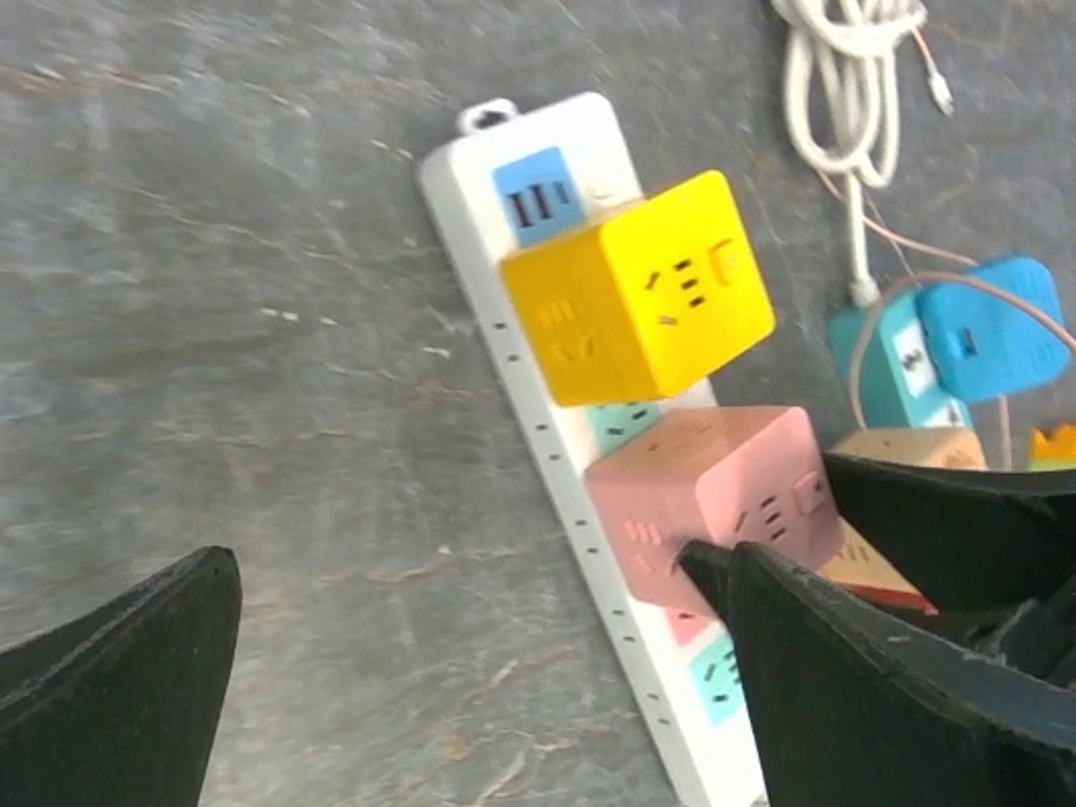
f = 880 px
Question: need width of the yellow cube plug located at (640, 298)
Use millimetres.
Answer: 80 mm.

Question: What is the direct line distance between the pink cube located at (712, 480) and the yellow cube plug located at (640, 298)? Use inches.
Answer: 2.5 in.

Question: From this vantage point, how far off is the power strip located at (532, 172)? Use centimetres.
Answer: 31.6 cm.

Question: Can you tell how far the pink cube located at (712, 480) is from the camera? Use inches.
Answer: 11.2 in.

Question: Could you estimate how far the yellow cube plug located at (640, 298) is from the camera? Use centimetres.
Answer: 26.9 cm.

